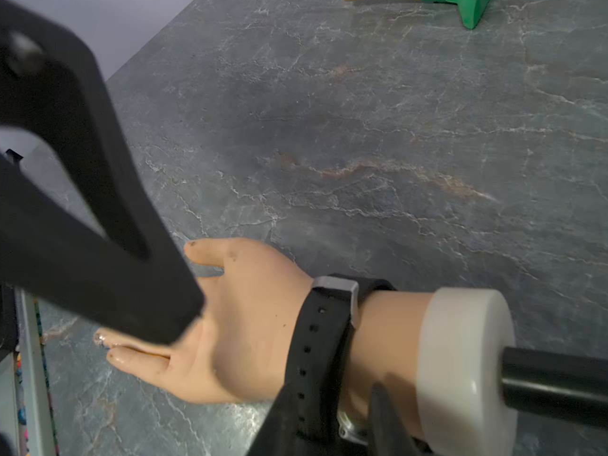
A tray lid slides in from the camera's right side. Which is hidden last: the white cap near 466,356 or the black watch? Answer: The black watch.
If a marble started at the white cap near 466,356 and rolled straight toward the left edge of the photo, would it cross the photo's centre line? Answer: Yes.
